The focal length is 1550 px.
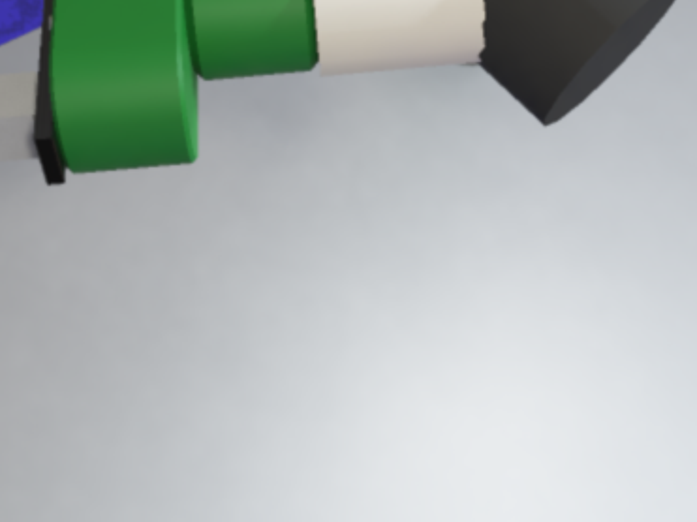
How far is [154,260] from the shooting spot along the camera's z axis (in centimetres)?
88.2

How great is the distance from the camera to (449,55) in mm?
485

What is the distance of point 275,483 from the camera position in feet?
2.73

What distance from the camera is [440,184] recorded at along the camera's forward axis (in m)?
0.99

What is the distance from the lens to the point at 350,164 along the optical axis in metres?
0.97

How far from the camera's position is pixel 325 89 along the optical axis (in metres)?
1.00

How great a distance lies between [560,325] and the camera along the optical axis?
3.144ft

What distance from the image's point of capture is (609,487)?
906mm
